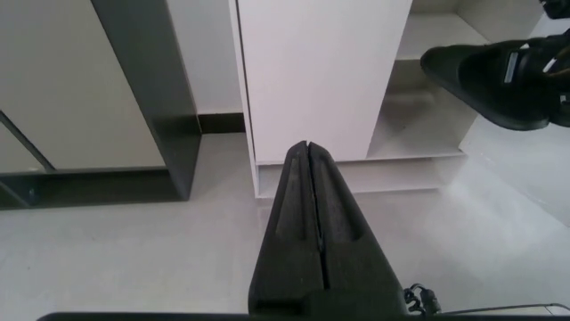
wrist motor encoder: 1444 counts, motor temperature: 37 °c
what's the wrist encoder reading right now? 1444 counts
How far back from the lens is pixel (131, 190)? Roughly 0.66 m.
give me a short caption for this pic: black gripper facing office-style cabinets
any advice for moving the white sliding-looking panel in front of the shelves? push gently near its edge and stop if it resists, since it's not clear how it opens.
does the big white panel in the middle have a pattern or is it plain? plain, no pattern
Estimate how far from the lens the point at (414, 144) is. Roughly 0.61 m.
